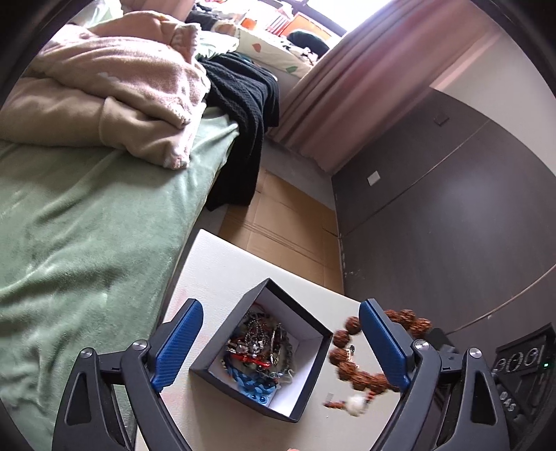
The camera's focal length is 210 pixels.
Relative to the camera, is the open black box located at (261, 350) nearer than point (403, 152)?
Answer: yes
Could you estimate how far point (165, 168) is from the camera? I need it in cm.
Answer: I'd estimate 27.5 cm.
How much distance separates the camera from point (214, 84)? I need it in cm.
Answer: Roughly 41.3 cm.
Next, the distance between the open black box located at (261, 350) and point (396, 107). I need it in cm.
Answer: Just about 156.6 cm.
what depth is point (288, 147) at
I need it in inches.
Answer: It's 56.7 in away.
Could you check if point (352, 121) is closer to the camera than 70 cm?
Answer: no
